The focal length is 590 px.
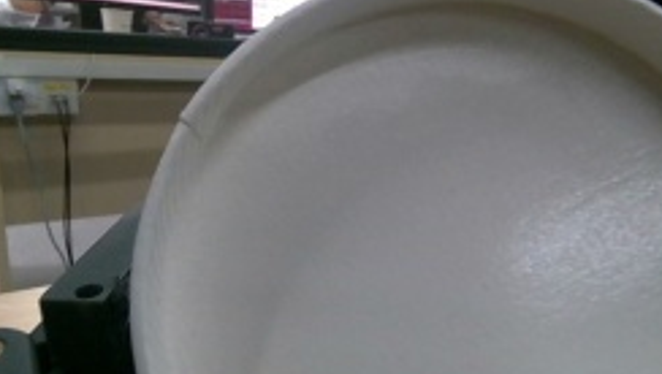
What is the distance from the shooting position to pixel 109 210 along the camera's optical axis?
1.538 meters

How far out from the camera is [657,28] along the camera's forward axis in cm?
8.2

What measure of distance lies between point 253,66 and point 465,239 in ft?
0.126

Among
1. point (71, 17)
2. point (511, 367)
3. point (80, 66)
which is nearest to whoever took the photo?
point (511, 367)

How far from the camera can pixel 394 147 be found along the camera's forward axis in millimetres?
88

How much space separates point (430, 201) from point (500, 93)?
0.020m

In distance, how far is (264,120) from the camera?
8.5 cm

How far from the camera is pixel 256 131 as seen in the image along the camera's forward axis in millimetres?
84

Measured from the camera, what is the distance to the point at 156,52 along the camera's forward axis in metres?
1.127

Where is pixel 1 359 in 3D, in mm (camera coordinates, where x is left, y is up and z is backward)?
(38, -20, -69)

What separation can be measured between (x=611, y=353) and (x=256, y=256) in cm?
5.1

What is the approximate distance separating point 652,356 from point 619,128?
0.033 m

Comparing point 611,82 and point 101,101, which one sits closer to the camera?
point 611,82

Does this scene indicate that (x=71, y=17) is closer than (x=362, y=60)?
No

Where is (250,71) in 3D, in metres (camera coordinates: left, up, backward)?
(0.011, 0.016, -0.081)

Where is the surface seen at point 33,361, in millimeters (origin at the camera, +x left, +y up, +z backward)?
(34, -20, -69)

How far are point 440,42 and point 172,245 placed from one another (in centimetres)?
4.9

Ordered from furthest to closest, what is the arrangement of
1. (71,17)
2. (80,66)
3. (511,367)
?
1. (71,17)
2. (80,66)
3. (511,367)

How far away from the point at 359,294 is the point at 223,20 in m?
2.000

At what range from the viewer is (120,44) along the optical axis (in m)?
1.089

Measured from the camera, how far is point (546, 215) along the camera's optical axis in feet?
0.277

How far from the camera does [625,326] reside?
0.256 feet
